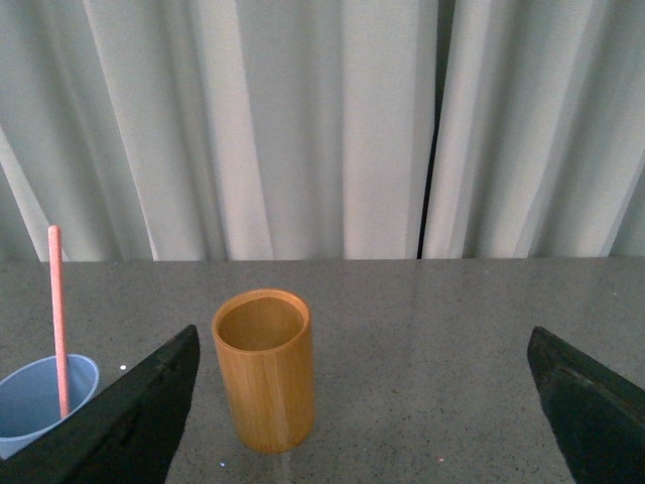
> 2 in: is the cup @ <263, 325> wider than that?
Yes.
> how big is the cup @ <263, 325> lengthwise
About 14.9 cm.
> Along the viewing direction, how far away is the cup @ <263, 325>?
About 37.4 cm.
